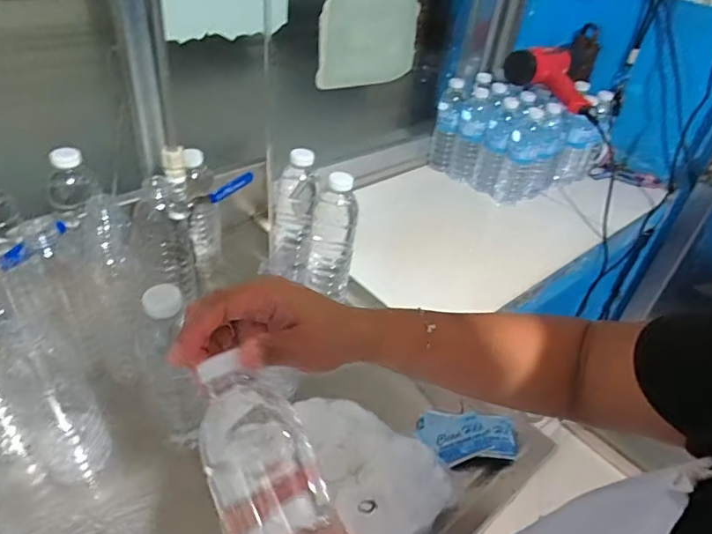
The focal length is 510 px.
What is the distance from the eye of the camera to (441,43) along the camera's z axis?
4.560ft

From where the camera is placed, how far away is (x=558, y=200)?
109.9 cm

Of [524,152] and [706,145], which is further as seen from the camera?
[706,145]

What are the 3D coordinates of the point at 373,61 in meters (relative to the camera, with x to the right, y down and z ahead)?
(0.032, -0.383, 0.940)

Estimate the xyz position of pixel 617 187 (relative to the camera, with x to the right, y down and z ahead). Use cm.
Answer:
(63.6, -19.4, 122.5)

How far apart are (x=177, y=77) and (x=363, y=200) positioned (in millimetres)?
467

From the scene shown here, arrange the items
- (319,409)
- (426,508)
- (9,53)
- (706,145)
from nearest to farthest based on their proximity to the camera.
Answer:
(426,508) → (319,409) → (9,53) → (706,145)

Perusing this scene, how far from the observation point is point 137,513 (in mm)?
490

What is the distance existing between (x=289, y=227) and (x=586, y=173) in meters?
0.83

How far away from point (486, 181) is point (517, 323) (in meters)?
0.75

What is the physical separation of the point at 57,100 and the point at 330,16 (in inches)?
19.65

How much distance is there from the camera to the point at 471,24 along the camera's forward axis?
3.845 ft

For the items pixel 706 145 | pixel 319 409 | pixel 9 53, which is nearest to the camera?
pixel 319 409

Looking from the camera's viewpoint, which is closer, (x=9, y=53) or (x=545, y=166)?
(x=9, y=53)

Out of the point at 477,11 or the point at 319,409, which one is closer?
the point at 319,409

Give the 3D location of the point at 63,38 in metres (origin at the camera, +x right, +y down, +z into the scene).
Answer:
(-0.485, -0.379, 0.841)

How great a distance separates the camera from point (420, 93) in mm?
1180

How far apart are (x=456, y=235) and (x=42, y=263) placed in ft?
2.71

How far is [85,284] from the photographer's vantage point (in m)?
0.56

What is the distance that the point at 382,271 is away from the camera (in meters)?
1.20

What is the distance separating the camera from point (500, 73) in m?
1.09

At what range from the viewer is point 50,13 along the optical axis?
81.2 cm

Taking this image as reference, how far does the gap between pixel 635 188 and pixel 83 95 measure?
47.86 inches
